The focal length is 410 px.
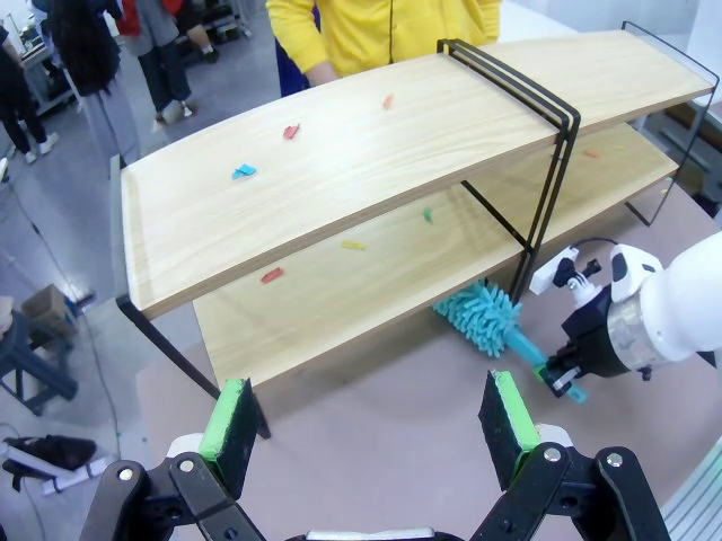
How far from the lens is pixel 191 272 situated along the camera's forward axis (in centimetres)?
27.5

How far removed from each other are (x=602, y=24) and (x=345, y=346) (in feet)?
6.397

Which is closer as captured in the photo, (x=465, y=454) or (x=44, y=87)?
(x=465, y=454)

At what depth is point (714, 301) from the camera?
227 mm

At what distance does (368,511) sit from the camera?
1.543 ft

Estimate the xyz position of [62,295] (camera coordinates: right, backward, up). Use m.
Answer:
(-1.523, -1.701, -0.099)

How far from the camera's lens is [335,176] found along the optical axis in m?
0.319

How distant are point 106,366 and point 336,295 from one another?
1.630 metres

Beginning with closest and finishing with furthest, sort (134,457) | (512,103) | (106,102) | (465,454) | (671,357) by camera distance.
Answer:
(671,357) → (512,103) → (465,454) → (134,457) → (106,102)

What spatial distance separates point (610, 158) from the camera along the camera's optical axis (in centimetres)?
57.6

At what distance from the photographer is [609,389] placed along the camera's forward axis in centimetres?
52.3

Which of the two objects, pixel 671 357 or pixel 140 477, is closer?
pixel 140 477

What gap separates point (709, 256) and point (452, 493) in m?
0.409

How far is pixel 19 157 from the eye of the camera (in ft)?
10.015

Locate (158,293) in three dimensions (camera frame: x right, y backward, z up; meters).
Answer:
(-0.143, -0.266, -0.012)

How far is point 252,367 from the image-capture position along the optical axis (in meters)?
0.429

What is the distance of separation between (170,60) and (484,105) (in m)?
2.904

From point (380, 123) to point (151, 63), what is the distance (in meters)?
2.859

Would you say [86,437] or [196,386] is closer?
[196,386]

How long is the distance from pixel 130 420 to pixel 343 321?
1.464 m

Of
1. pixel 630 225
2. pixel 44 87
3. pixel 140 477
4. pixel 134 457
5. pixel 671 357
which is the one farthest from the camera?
pixel 44 87

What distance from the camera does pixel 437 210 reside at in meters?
0.539

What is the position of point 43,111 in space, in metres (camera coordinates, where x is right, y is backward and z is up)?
(-3.519, -3.282, 1.837)
